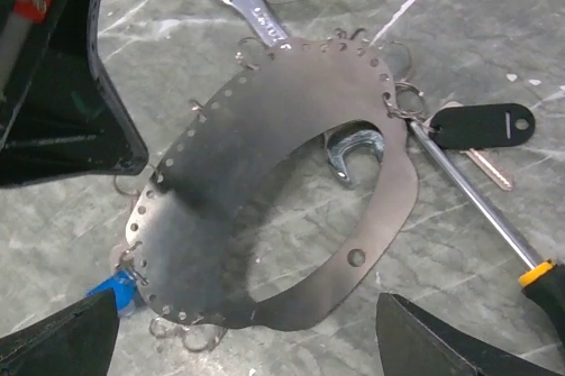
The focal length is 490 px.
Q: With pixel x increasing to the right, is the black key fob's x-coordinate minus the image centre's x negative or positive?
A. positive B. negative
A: A
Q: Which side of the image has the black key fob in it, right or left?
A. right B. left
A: A
